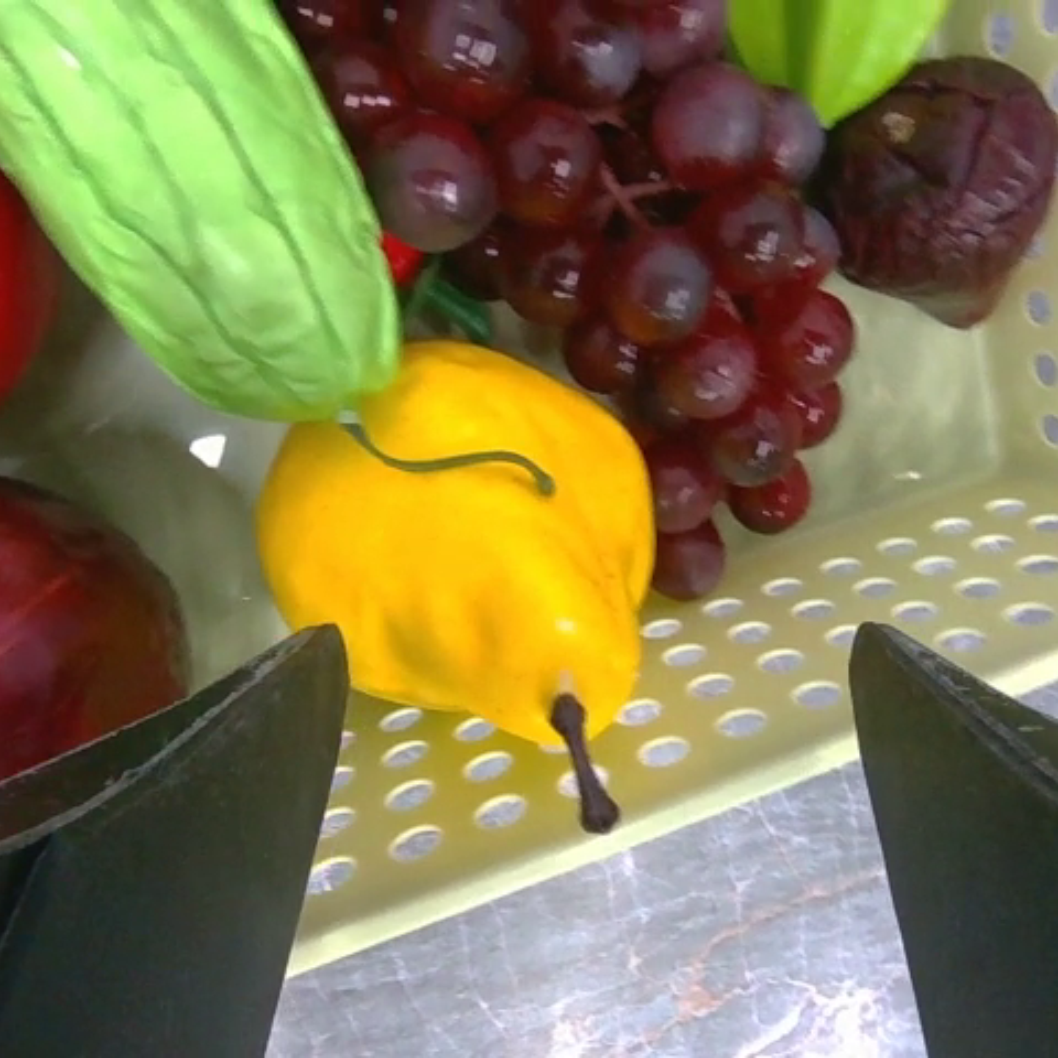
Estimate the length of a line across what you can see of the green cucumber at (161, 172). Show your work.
Physical size ≈ 4.2 cm
Edges: (57, 248), (307, 66)
Apparent size = √((307 − 57)² + (248 − 66)²) = 309 px
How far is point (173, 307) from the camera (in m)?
0.13
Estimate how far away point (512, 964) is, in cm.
24.9
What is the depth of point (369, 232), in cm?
13.1
